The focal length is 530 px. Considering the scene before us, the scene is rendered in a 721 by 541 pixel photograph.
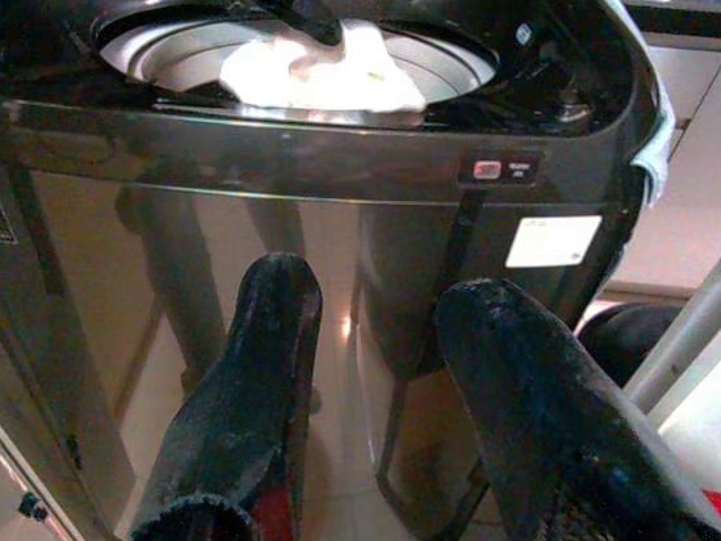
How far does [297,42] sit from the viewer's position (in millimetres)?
398

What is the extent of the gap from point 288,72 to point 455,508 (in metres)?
0.536

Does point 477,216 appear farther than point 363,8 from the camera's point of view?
No

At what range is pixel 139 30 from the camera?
62.3 cm

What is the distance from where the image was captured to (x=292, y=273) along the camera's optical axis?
0.093 metres

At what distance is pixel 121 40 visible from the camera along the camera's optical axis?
602 millimetres

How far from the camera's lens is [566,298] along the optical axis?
0.393 m

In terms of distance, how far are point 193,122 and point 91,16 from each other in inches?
14.06

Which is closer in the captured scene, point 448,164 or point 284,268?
point 284,268

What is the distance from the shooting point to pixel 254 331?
7.4cm

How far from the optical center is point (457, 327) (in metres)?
0.095

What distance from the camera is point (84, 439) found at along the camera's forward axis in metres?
0.543

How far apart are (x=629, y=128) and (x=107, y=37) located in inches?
21.58

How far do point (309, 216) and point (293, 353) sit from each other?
0.942 ft

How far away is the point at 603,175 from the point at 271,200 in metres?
0.209

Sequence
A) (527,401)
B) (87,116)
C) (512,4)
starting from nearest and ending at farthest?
(527,401) → (87,116) → (512,4)

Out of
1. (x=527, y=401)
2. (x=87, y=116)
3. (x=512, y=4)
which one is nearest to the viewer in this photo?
(x=527, y=401)

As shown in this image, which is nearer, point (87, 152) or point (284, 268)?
point (284, 268)

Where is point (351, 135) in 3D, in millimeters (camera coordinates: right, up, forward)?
(-6, 81, 322)

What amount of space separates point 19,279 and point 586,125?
0.429 m

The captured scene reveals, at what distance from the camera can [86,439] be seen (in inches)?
21.37

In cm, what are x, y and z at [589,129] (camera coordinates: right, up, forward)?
(13.8, 8.6, 32.7)

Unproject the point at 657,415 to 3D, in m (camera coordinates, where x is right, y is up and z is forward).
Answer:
(0.203, -0.099, 0.374)
